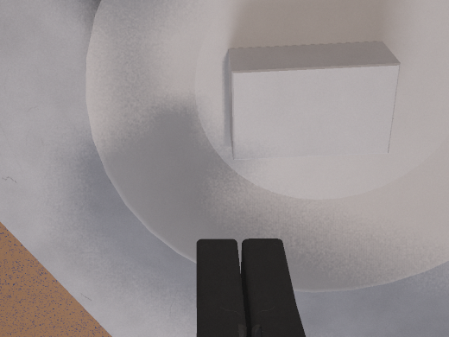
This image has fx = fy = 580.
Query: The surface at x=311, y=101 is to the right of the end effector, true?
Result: Yep
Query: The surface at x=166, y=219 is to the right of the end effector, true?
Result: Nope
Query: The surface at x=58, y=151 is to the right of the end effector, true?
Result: Nope
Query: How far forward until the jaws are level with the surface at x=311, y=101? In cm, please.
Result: 14.2 centimeters
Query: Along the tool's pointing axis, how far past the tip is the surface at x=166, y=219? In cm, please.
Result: 15.8 centimeters
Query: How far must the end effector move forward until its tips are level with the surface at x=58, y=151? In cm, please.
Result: 17.7 centimeters
